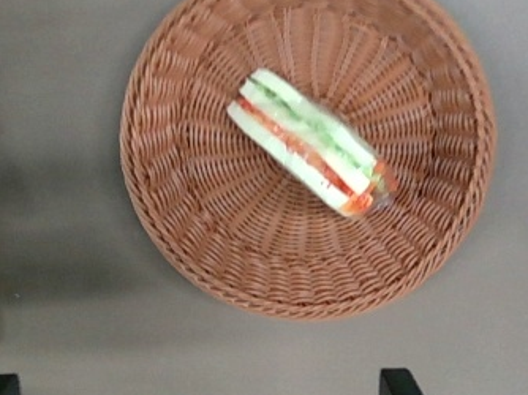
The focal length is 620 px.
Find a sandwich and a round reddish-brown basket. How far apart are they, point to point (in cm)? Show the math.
Sandwich: at (309, 142), depth ≈ 43.9 cm
Round reddish-brown basket: at (198, 214), depth ≈ 53.4 cm
Offset across the image ≈ 10.8 cm
Depth offset = 53.4 − 43.9 = 9.5 cm
Straight-line distance = √(offset across the image² + depth offset²) = √(10.8² + 9.5²) = 14.4 cm
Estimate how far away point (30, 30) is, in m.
0.52
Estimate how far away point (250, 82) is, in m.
0.49
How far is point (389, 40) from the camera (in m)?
0.50
